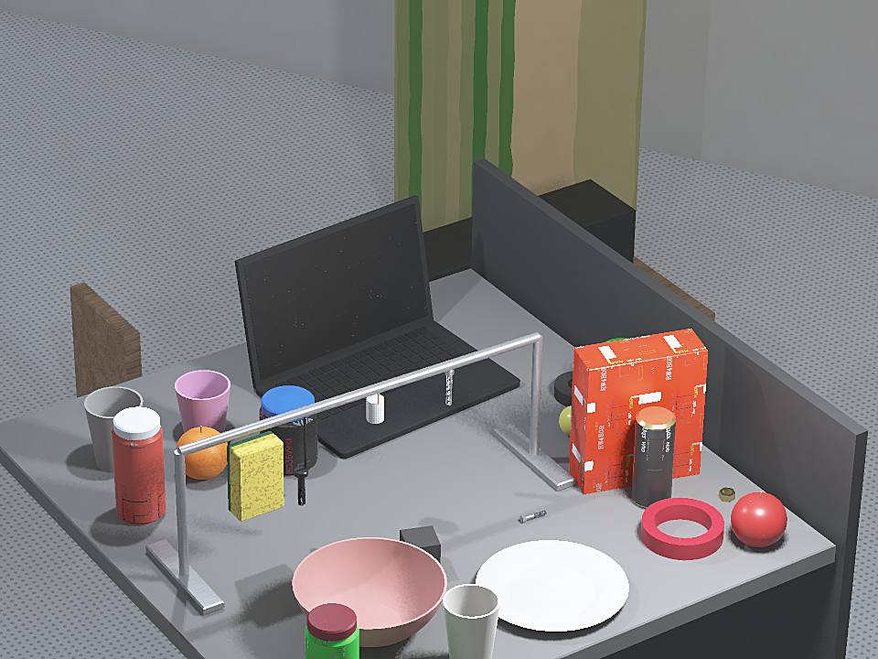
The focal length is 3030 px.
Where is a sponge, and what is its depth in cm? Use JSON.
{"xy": [255, 476], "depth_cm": 382.8}
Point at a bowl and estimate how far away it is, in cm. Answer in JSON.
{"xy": [374, 586], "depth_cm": 385.4}
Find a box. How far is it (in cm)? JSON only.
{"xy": [627, 391], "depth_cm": 399.3}
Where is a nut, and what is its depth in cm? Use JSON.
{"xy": [727, 494], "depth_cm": 404.4}
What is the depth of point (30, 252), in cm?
645.0
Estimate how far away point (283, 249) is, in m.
4.226
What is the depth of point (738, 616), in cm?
423.1
